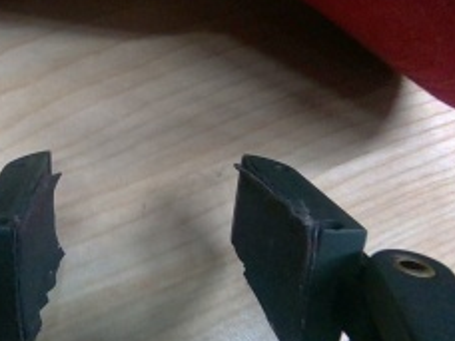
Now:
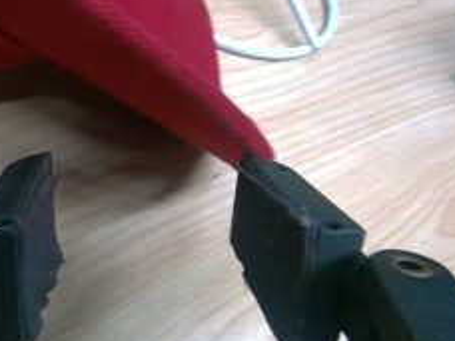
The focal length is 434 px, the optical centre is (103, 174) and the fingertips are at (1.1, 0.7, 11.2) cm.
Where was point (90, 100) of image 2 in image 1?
[254, 34]
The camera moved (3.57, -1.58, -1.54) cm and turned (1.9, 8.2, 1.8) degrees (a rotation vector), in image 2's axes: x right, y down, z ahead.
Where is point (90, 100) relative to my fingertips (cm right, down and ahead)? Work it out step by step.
In image 1: (254, 34)
Lens distortion: small
Without the rotation = (254, 34) rotated by (-1.9, -8.2, -1.8) degrees = (182, 51)
Shift in x = 182 - 90 = 92 px
Pixels from centre = 182 - 103 = 79 px
Depth = (focal length · move right - pixels from centre · move ahead) / shift = (434 · 3.57 - 79 · (-1.54)) / 92 = (1549.38 - (-121.66)) / 92 = 1671.04 / 92 = 18.2 cm
Right of the camera = (x - centre x) · depth / focal length = (90 - 103) · 18.2 / 434 = -0.5 cm
Down from the camera = (y - centre y) · depth / focal length = (100 - 174) · 18.2 / 434 = -3.1 cm
From the fingertips = (right, down, depth) - fingertips = (-0.5, -3.1, 18.2) - (1.1, 0.7, 11.2) = (-1.6, -3.8, 7.0) cm
Between the fingers? no
